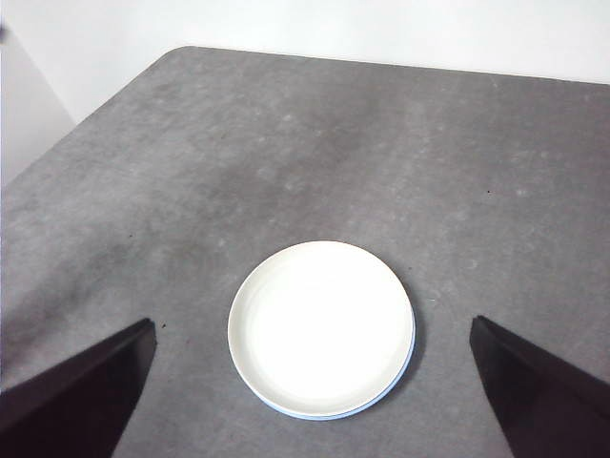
> Would you mind estimating how wide the white plate is, in cm? Answer in JSON.
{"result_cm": 20.3}
> Give the depth of the white plate relative to the camera. Answer in cm. Answer in JSON.
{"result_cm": 43.5}
